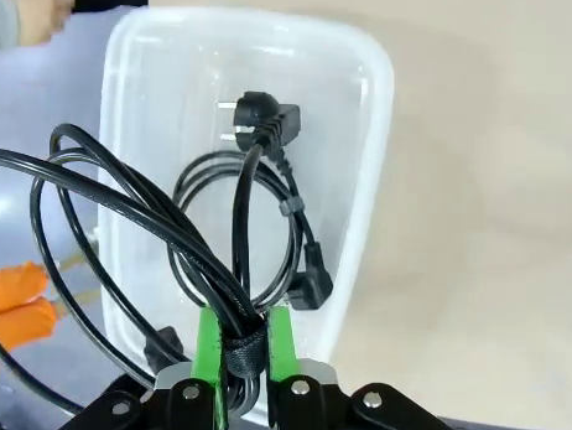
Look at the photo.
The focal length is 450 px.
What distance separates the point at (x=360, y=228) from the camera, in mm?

It's about 294 mm away.

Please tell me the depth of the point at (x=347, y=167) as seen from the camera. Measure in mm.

Maybe 390 mm.

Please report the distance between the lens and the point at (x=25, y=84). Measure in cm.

The point at (x=25, y=84) sits about 161.6 cm away.

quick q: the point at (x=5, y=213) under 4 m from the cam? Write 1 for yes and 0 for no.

1

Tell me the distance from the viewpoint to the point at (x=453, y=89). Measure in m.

Somewhere near 0.346 m.

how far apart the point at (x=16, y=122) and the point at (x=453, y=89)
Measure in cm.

roughly 190.8 cm

